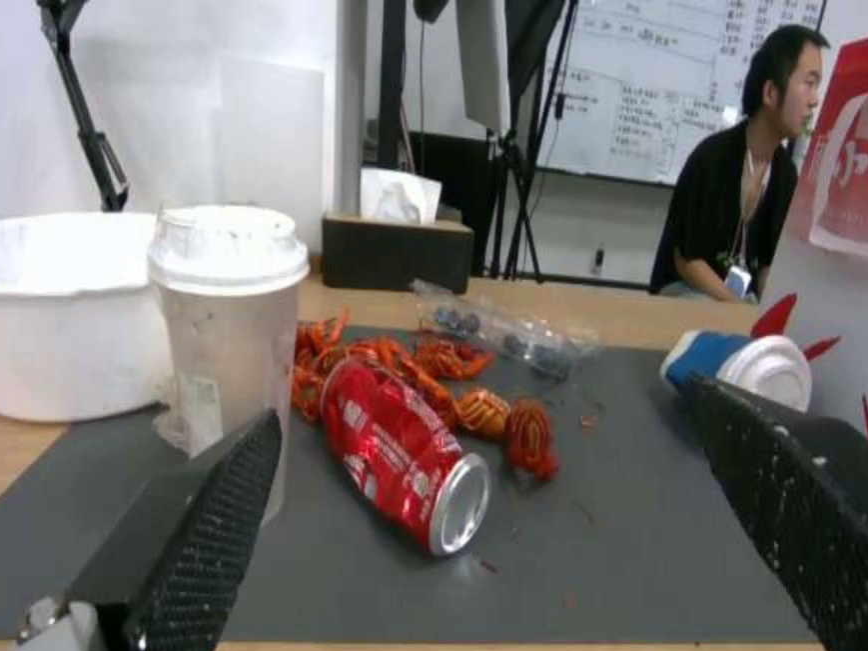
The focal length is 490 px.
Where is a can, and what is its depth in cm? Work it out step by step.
Location: (404, 458)
Opposite edges: (327, 379), (475, 531)
Apparent size = sqrt((475 - 327)^2 + (531 - 379)^2) = 212 px
Physical size: about 14.2 cm
Distance from the camera = focal length * physical size / apparent size = 490 * 14.2 / 212 = 32.8 cm
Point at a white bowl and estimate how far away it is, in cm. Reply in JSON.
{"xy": [64, 341], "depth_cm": 35.7}
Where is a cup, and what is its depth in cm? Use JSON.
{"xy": [227, 263], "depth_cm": 24.8}
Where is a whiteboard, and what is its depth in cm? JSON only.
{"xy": [656, 71], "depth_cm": 251.6}
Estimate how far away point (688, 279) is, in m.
1.851
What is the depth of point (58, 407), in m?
0.379
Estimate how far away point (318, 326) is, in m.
0.544
